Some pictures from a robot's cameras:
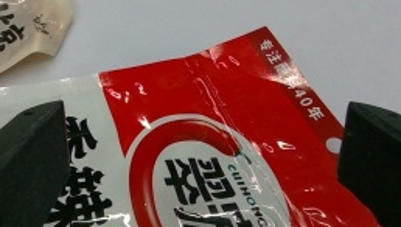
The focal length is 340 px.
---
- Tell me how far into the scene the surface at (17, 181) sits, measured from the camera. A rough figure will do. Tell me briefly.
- The depth is 67 mm.
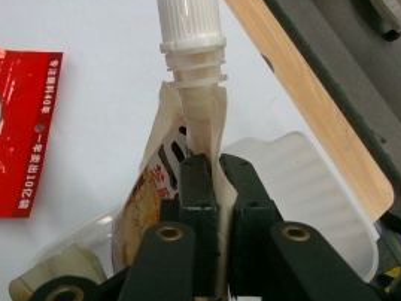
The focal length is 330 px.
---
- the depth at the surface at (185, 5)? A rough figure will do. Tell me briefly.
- 88 mm, roughly.
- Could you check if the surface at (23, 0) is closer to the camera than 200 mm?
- Nope
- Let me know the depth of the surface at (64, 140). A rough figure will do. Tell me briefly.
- 283 mm.
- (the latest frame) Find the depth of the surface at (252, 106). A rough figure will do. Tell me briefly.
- 380 mm.
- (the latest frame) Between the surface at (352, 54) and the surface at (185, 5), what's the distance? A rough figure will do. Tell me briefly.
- About 1638 mm.
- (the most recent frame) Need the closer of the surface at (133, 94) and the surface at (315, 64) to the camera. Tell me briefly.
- Closer: the surface at (133, 94)
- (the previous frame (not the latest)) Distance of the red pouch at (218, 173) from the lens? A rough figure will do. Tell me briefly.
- I'd say 152 mm.
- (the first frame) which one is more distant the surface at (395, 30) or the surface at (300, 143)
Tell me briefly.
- That would be the surface at (395, 30).
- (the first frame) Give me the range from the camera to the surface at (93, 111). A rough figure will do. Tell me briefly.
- It's 157 mm away.
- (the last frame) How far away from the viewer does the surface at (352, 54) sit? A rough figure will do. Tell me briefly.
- About 1518 mm.
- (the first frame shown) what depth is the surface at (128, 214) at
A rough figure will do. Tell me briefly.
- Somewhere near 133 mm.
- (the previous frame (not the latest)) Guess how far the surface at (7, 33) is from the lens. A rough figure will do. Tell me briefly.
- About 171 mm from the camera.
